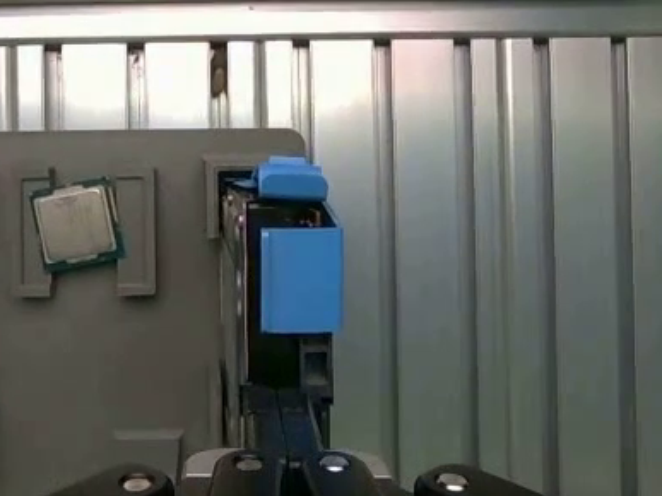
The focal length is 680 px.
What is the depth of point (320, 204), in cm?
17.2
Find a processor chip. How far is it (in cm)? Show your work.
Location: (76, 214)
Edges: (70, 186), (86, 264)
Size in the image = sqrt((86 - 70)^2 + (264 - 186)^2) = 80 px
Physical size: about 3.6 cm
Distance from the camera = focal length * physical size / size in the image = 680 * 3.6 / 80 = 30.6 cm
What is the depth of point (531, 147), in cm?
33.2
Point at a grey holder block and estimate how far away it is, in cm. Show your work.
Location: (135, 185)
Edges: (135, 168), (135, 296)
Size in the image = 296 - 168 = 128 px
Physical size: about 5.8 cm
Distance from the camera = focal length * physical size / size in the image = 680 * 5.8 / 128 = 30.8 cm
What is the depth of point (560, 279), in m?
0.332
